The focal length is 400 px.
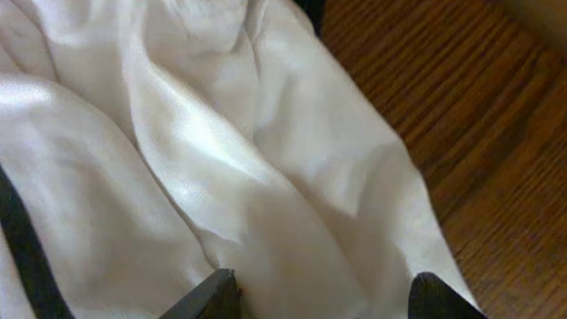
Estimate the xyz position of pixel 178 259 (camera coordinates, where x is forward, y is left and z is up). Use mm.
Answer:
(107, 27, -25)

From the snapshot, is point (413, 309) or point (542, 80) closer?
point (413, 309)

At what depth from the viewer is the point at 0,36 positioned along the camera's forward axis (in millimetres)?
125

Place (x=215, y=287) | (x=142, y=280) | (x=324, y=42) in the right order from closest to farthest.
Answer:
(x=215, y=287) → (x=142, y=280) → (x=324, y=42)

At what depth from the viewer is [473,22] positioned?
0.411 ft

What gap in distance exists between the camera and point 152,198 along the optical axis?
0.363ft

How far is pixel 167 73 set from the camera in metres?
0.112

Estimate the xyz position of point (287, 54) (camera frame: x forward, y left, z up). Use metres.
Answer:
(0.119, -0.002, 0.031)

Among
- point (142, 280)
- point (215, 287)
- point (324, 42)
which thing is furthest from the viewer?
point (324, 42)

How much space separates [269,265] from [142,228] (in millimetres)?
35

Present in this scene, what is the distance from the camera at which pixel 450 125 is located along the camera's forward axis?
0.119 m

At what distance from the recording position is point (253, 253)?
10.5 cm

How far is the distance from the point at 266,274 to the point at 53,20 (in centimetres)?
10.0

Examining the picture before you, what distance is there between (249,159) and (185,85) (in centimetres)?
2.7

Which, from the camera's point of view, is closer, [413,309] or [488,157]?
[413,309]

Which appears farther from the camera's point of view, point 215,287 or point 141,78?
point 141,78

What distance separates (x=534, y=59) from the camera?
120 mm

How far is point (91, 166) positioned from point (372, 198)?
76 millimetres

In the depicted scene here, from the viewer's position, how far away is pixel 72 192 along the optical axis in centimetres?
10.9

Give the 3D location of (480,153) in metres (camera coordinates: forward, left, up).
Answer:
(0.116, -0.060, 0.002)

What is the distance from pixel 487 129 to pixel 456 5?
4.4 cm

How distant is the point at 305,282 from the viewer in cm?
10.3

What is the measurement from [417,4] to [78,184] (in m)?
0.116
